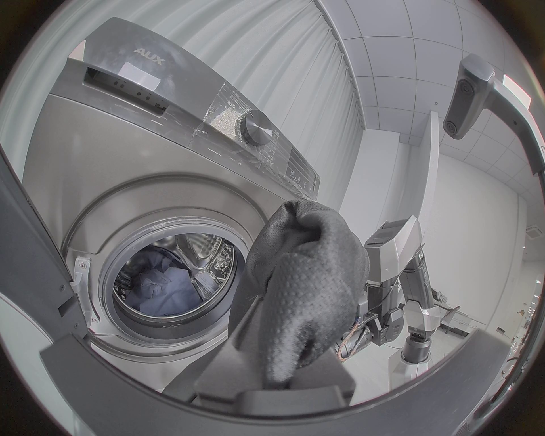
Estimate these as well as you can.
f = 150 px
1. Estimate the camera's range to the spot at <289, 188>. Tell me briefly.
Approximately 33 cm.
2. Under 50 cm from the camera, the spot at <276, 104>? Return a boolean.
false
3. Find the depth of the spot at <335, 171>. Tell me briefly.
Roughly 184 cm.
4. Work out how far the spot at <166, 308> is from the spot at <335, 171>. Tell me briefly.
It comes to 210 cm.
5. Tell me which of the spot at <205, 251> and the spot at <176, 329> is more distant from the lens. Tell me briefly.
The spot at <205, 251> lies farther out.
6. Compared with the spot at <170, 206>, is the spot at <166, 308> farther from the camera? Return a boolean.
true
7. How far is the spot at <205, 251> away from the spot at <176, 329>? Tell me briefly.
That's roughly 34 cm.
